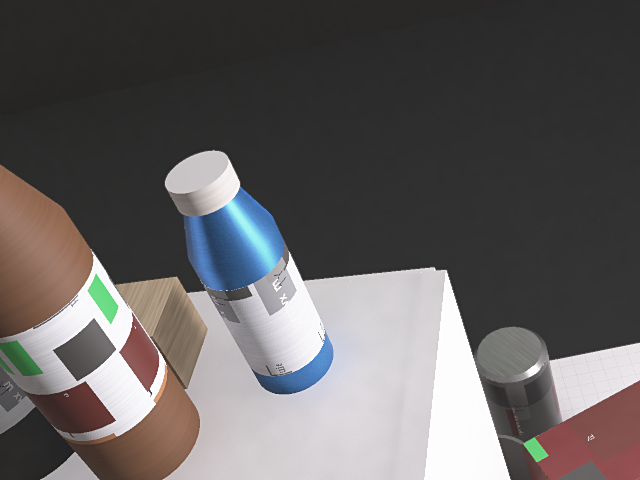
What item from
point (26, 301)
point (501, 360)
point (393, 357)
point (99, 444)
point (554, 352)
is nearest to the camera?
point (26, 301)

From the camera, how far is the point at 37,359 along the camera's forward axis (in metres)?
0.34

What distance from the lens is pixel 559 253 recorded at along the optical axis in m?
1.97

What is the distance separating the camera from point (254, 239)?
1.177ft

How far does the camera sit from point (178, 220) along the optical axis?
2630mm

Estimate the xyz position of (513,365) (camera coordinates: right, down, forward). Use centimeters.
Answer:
(17.3, 11.2, 71.9)

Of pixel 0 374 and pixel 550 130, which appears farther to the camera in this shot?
pixel 550 130

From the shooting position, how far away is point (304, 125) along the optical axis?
283.1cm

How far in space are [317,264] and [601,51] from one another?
118.2 cm

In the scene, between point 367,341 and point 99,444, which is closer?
point 99,444

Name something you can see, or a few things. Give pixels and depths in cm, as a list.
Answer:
- can (517,382): 71.0 cm

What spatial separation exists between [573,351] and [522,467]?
1.11m

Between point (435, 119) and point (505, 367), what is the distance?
194.9 centimetres

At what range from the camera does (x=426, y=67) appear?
9.392 ft

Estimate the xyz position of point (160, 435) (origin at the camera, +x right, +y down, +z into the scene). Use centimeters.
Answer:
(-7.7, 9.4, 38.7)

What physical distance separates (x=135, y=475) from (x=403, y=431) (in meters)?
0.13

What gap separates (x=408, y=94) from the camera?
9.065 ft

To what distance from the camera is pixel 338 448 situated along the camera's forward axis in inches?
14.88
